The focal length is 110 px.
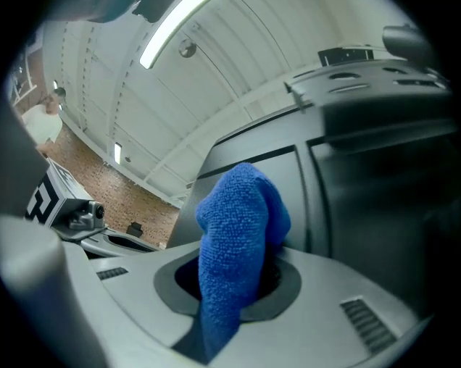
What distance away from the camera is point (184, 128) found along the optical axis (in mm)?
1682

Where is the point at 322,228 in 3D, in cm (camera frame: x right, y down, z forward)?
(7.9, 3.9, 7.5)

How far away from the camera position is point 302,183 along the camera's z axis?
111mm

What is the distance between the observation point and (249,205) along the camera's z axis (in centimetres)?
6.1

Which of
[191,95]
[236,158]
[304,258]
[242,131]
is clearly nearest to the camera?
[304,258]

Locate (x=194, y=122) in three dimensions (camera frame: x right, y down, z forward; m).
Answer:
(-0.571, -0.990, 1.565)

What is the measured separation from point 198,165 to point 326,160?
8.231ft

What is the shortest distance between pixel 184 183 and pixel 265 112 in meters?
2.81

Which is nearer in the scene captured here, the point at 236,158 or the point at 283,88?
the point at 236,158

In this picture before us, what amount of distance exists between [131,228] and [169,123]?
2869 mm

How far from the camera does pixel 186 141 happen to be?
71.18 inches

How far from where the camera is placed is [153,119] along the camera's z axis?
1570 mm

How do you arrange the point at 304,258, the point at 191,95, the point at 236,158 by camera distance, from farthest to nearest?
the point at 191,95 → the point at 236,158 → the point at 304,258

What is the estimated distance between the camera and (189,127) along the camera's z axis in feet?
5.43

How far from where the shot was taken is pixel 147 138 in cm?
193.2

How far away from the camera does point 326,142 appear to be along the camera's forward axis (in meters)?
0.12

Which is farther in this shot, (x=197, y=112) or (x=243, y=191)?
(x=197, y=112)

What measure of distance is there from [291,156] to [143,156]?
3.35 metres

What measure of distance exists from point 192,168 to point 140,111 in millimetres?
1631

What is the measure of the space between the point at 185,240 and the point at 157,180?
3869 mm

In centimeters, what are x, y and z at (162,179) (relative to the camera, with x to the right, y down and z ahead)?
(-216.9, -15.0, 313.9)

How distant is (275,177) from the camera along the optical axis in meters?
0.14
